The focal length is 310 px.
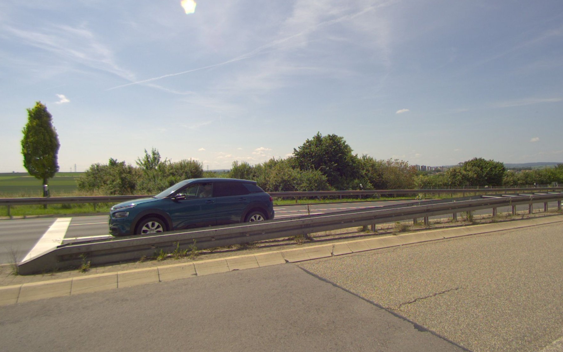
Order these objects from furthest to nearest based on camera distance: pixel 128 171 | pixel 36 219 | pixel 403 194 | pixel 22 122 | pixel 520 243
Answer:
1. pixel 403 194
2. pixel 128 171
3. pixel 22 122
4. pixel 36 219
5. pixel 520 243

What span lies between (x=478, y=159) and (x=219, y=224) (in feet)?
199

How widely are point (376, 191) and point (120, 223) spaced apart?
21.5 m

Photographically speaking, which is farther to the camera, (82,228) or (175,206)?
(82,228)

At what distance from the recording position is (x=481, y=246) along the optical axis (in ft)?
21.5

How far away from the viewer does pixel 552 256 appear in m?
5.87

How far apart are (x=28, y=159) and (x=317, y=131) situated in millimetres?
20450

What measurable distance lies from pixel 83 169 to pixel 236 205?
28.1 m

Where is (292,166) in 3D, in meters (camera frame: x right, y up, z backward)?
(1.04, 0.92, -29.43)

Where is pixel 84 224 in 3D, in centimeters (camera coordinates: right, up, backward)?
(-656, -156, -1030)

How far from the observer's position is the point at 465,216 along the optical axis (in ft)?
31.2

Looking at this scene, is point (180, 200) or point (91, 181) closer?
point (180, 200)

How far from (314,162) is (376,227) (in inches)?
768

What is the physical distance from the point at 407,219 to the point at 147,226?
6749mm

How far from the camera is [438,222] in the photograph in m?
8.78

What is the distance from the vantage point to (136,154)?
88.4 ft

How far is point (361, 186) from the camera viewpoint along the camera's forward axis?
26458 millimetres

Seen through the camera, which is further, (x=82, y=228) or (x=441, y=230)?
(x=82, y=228)

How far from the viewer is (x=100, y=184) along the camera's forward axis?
23509 mm

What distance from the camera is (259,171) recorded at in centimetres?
2841

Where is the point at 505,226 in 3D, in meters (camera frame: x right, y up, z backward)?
(6.61, -1.42, -9.26)

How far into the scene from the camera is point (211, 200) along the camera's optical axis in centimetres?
761

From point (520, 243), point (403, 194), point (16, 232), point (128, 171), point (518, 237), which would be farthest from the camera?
point (403, 194)
